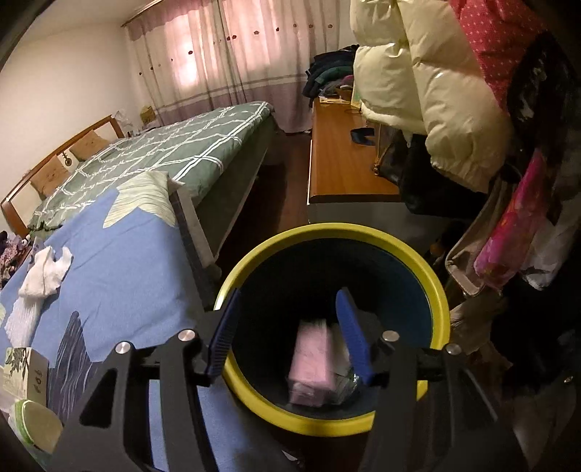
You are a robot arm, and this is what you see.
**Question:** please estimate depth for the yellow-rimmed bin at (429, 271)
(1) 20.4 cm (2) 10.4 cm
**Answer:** (1) 20.4 cm

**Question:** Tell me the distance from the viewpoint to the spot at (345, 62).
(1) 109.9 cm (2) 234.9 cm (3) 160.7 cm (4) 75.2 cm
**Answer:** (3) 160.7 cm

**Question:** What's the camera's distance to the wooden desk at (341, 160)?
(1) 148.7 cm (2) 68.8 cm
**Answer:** (2) 68.8 cm

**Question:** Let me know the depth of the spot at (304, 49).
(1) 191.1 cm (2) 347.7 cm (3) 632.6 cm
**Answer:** (1) 191.1 cm

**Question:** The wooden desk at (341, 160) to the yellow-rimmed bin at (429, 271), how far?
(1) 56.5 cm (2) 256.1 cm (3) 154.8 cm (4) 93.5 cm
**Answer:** (1) 56.5 cm

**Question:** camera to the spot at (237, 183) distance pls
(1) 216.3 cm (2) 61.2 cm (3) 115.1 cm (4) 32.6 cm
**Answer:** (3) 115.1 cm

